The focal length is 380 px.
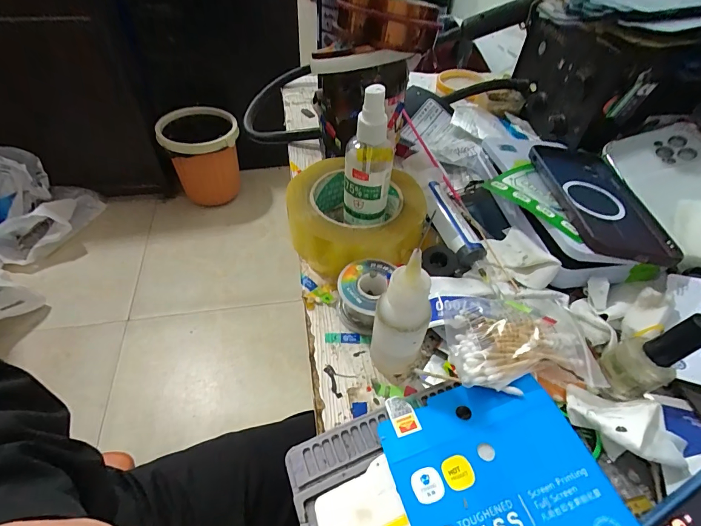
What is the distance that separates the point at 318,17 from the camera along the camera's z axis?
40.7 centimetres

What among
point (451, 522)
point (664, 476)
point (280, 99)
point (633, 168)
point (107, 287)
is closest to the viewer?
point (451, 522)

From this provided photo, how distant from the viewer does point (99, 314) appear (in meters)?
1.135

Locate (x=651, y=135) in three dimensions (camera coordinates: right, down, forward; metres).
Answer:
(0.311, -0.132, 0.388)

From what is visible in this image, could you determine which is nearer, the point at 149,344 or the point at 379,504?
the point at 379,504

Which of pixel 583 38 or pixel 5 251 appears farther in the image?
pixel 5 251

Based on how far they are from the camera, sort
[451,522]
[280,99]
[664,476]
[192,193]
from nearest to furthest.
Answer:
[451,522] < [664,476] < [280,99] < [192,193]

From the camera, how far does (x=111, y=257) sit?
129.0cm

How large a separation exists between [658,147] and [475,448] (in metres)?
0.364

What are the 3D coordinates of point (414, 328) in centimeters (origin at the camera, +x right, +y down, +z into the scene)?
(3.8, 3.9, 22.6)

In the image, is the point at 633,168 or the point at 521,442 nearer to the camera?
the point at 521,442

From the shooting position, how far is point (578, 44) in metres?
0.418

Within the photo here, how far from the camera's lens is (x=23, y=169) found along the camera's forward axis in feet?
3.907

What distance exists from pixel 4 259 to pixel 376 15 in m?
1.429

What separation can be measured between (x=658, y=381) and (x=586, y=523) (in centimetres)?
10.4

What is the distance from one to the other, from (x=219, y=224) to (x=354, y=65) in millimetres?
1222

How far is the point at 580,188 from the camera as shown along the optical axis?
0.349 meters

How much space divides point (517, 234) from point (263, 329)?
0.946 meters

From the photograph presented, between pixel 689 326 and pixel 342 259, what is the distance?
0.238 m

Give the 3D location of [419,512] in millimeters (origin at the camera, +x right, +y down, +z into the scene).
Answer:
(38, 137, 207)

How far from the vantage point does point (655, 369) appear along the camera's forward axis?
0.804ft

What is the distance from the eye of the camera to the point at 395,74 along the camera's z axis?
35.8 centimetres

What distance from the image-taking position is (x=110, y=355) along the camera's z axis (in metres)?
1.051
